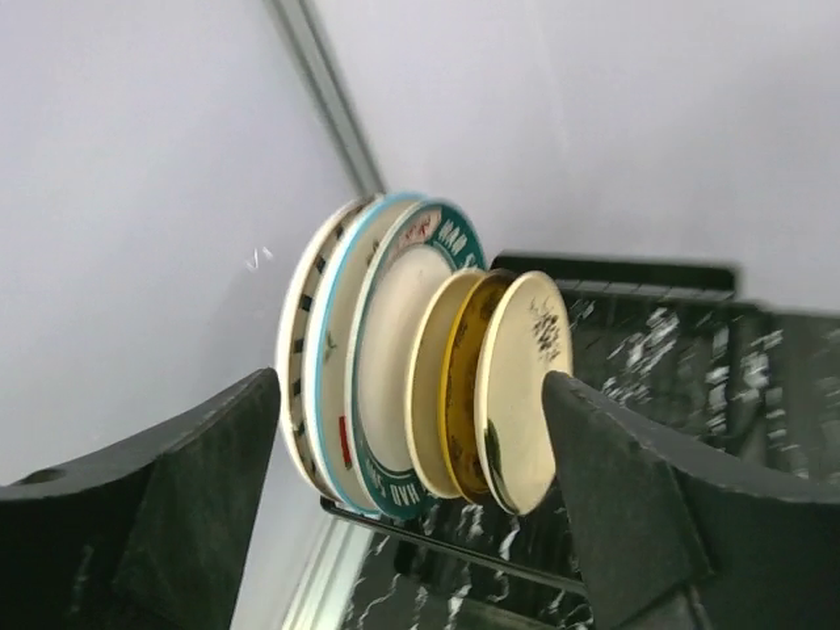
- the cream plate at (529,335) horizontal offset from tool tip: 3.0 inches right
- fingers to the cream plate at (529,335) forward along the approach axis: 5.7 inches
